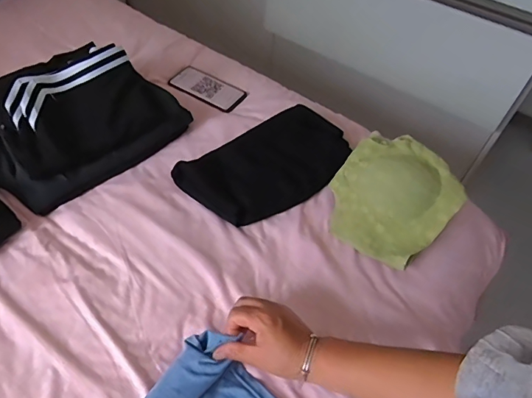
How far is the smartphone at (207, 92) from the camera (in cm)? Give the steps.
Edge pixels: (177, 73), (239, 104)
Physical span across the line of sight ~ 15.1 cm
Span in the image = sqrt((239 - 177)**2 + (104 - 73)**2) = 69 px
Focal length ~ 430 px
Distance = focal length * physical span / span in the image = 430 * 15.1 / 69 = 94.1 cm
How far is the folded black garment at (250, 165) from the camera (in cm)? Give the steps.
Edge pixels: (198, 202), (342, 132)
Physical span across the line of sight ~ 28.0 cm
Span in the image = sqrt((342 - 198)**2 + (202 - 132)**2) = 160 px
Distance = focal length * physical span / span in the image = 430 * 28.0 / 160 = 75.2 cm
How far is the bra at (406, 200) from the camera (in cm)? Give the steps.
Edge pixels: (430, 149), (356, 249)
Physical span across the line of sight ~ 20.2 cm
Span in the image = sqrt((430 - 356)**2 + (249 - 149)**2) = 124 px
Distance = focal length * physical span / span in the image = 430 * 20.2 / 124 = 70.0 cm
